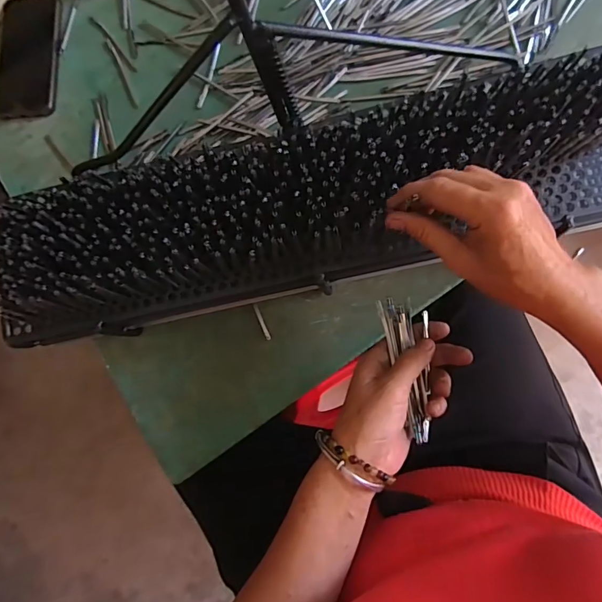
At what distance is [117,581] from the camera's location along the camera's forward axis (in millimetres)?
1083

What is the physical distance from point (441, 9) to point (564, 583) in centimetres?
54.0

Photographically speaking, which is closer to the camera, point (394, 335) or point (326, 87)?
point (394, 335)

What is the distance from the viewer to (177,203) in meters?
0.352

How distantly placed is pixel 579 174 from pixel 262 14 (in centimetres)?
40.4

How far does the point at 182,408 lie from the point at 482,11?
21.91 inches

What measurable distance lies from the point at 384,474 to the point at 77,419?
1.154m

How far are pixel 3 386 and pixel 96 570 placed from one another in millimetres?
549

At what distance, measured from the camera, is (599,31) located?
42.9cm

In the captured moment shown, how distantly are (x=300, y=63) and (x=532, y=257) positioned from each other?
1.187 ft

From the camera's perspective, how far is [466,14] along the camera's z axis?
1.482ft

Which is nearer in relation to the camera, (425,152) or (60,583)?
(425,152)

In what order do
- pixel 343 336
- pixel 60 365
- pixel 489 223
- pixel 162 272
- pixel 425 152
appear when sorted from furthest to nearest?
pixel 60 365 → pixel 343 336 → pixel 162 272 → pixel 425 152 → pixel 489 223

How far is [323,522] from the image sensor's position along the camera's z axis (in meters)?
0.314

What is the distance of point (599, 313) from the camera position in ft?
0.835

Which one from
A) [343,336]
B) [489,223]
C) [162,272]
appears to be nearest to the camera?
[489,223]

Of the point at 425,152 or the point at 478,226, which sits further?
the point at 425,152

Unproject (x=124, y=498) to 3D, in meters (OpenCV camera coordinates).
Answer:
(-0.433, 0.480, 1.106)

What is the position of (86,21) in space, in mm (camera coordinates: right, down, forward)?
(-275, -360, 529)

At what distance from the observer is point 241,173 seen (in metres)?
0.345

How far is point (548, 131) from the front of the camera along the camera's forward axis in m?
0.309

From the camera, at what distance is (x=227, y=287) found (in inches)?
15.16

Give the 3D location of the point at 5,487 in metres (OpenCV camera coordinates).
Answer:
(-0.806, 0.501, 1.239)
